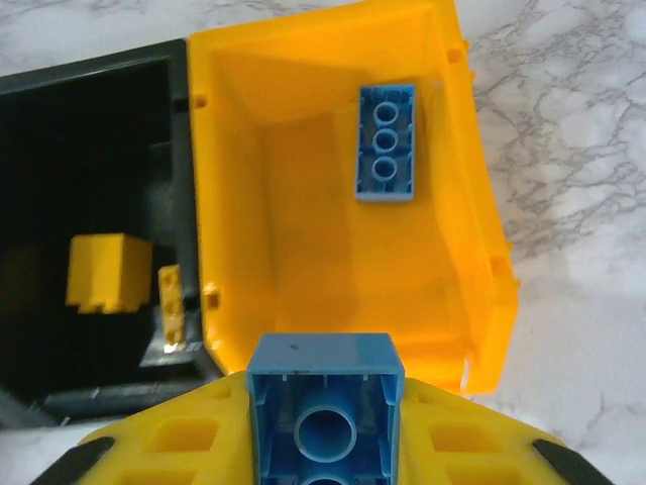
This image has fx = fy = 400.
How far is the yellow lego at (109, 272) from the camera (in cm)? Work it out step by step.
True size ≈ 4.4 cm
Endpoints: (109, 234), (109, 312)
Apparent size = 312 - 234 = 78 px
Distance from the camera = focal length * true size / apparent size = 400 * 4.4 / 78 = 22.6 cm
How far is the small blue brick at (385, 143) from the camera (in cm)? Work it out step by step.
True size ≈ 6.5 cm
Endpoints: (385, 86), (385, 201)
Apparent size = 201 - 86 = 115 px
Distance from the camera = focal length * true size / apparent size = 400 * 6.5 / 115 = 22.6 cm
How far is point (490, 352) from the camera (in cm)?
16.3
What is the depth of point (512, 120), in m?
0.234
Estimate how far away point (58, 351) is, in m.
0.222
